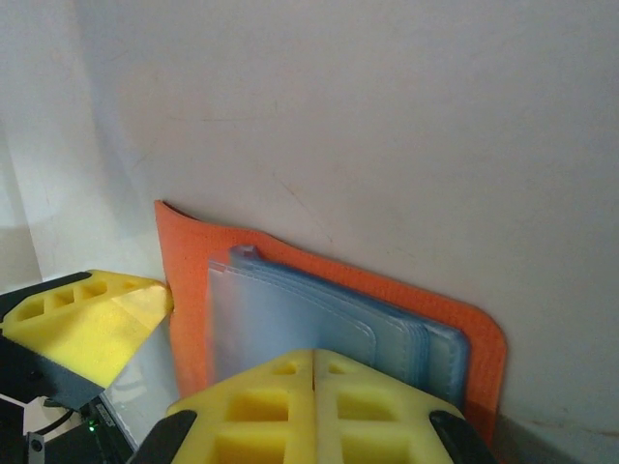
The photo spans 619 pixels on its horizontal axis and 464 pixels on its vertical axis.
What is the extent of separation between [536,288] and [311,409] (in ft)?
0.14

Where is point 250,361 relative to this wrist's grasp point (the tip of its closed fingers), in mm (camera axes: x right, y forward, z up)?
(-21, 32, -9)

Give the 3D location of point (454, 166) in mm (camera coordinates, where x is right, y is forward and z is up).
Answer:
(26, 67, 12)

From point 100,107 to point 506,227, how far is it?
8.11 inches

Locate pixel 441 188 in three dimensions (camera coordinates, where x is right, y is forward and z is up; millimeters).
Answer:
(25, 70, 8)

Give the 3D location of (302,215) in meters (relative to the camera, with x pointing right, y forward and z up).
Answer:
(-0.001, 0.099, 0.004)

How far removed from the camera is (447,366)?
0.240ft

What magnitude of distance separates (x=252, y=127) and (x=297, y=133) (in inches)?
0.72

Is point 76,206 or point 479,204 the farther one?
point 76,206

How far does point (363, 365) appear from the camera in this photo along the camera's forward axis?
81 mm

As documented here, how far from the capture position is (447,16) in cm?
6.2

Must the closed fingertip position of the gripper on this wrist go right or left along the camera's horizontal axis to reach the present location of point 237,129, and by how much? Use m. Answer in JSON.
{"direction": "left", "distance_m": 0.022}

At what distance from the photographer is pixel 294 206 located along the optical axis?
3.98 inches

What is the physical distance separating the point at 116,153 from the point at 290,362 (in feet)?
0.53

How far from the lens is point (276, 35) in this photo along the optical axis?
9.2 centimetres

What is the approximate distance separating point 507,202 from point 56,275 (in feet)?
1.71

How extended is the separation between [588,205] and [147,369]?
0.857 ft

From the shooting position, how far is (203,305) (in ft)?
0.49

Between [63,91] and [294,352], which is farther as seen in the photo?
[63,91]

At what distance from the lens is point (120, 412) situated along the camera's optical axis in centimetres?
35.7

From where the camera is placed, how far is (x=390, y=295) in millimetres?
83

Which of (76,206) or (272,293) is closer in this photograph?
(272,293)

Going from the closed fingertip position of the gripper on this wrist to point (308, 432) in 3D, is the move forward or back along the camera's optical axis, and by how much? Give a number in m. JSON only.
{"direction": "back", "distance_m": 0.036}

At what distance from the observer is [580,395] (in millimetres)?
60

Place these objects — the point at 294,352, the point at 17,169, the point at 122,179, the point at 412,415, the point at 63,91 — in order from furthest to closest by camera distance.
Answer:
1. the point at 17,169
2. the point at 63,91
3. the point at 122,179
4. the point at 294,352
5. the point at 412,415

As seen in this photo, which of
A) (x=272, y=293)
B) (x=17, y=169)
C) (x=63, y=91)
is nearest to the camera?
(x=272, y=293)

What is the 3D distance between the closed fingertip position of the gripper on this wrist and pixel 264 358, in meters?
0.03
